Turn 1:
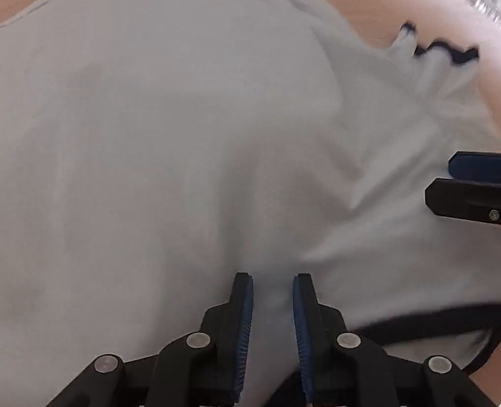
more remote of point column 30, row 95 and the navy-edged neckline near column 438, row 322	point column 30, row 95
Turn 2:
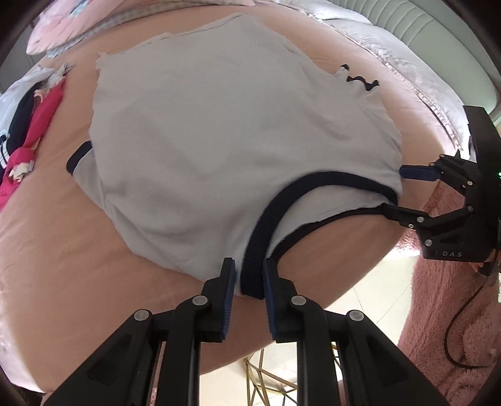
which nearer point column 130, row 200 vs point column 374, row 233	point column 130, row 200
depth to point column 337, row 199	16.2cm
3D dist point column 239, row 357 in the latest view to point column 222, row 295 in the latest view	8.3cm
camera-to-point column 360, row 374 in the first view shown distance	6.4cm
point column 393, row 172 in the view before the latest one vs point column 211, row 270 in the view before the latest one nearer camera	point column 211, row 270 in the view before the latest one
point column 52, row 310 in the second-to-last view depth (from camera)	11.1cm
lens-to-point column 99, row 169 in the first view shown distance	14.1cm
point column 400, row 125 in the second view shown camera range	22.8cm
